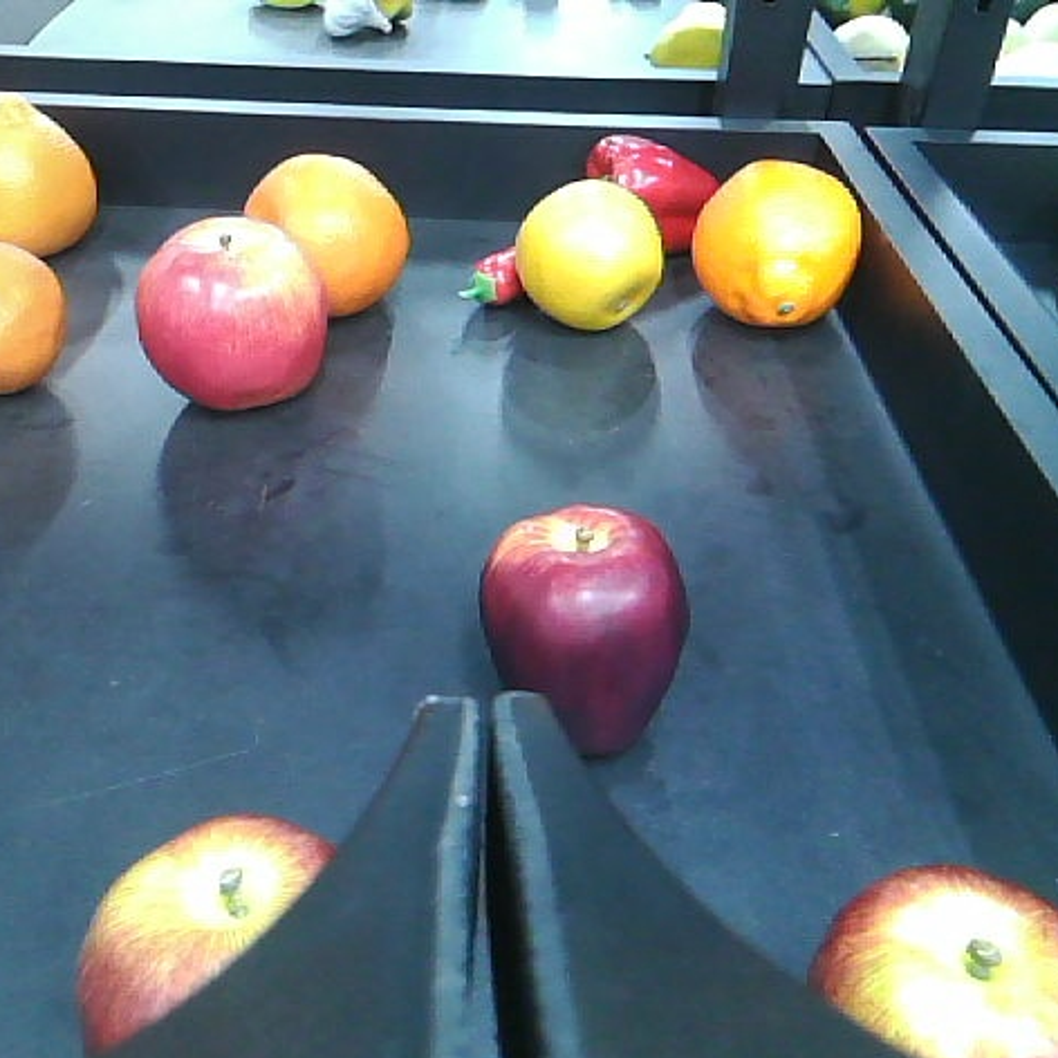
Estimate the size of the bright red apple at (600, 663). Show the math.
True size: about 8.8 cm
Endpoints: (554, 509), (626, 748)
Size in pixels = sqrt((626 - 554)^2 + (748 - 509)^2) = 250 px
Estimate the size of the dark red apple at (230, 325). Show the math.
True size: about 9.9 cm
Endpoints: (230, 216), (230, 409)
Size in pixels = 409 - 216 = 193 px
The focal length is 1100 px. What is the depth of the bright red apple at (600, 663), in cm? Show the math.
Distance from the camera = focal length * true size / size in pixels = 1100 * 8.8 / 250 = 38.7 cm
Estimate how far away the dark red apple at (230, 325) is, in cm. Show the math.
Distance from the camera = focal length * true size / size in pixels = 1100 * 9.9 / 193 = 56.4 cm
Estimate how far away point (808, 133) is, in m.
0.752
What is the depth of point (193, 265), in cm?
54.2
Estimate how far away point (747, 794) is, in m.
0.381
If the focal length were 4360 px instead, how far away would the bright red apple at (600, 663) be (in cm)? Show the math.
Distance from the camera = focal length * true size / size in pixels = 4360 * 8.8 / 250 = 153.5 cm
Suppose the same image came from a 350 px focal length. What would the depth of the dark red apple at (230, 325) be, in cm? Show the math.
Distance from the camera = focal length * true size / size in pixels = 350 * 9.9 / 193 = 18.0 cm
